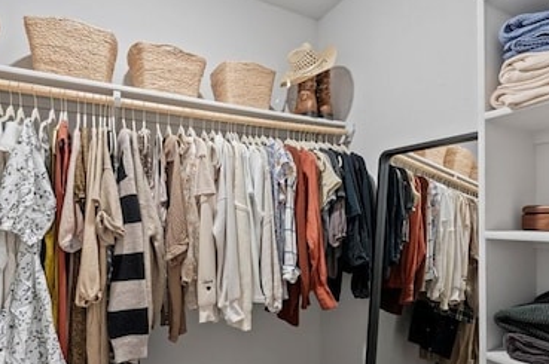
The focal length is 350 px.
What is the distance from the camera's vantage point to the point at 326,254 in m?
1.62

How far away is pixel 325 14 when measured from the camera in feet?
8.06

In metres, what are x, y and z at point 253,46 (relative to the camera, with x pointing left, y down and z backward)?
(0.12, -0.84, -2.31)

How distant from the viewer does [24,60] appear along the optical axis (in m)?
1.75

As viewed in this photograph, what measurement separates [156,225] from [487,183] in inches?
46.9

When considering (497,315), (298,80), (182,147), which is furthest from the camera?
(298,80)

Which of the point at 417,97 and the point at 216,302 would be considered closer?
the point at 216,302

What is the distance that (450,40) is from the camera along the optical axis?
155 cm

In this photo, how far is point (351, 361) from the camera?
1.97 meters

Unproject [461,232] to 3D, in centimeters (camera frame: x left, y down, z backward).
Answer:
(-71, 20, -126)

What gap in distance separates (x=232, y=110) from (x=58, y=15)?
94 cm

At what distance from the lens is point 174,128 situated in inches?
76.1

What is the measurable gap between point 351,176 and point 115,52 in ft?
3.93

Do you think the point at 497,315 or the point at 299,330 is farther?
the point at 299,330

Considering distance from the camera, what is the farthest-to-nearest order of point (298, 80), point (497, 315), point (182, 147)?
point (298, 80)
point (182, 147)
point (497, 315)

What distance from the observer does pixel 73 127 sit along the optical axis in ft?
5.76

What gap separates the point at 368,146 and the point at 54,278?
1.62m

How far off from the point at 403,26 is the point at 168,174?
4.52ft

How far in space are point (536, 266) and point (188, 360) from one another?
68.0 inches

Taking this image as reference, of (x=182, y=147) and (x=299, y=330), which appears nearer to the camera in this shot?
(x=182, y=147)

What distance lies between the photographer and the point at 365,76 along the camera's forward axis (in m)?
2.08

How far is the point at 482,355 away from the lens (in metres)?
1.00

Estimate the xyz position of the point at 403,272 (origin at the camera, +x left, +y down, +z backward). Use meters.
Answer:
(-0.59, 0.42, -1.51)
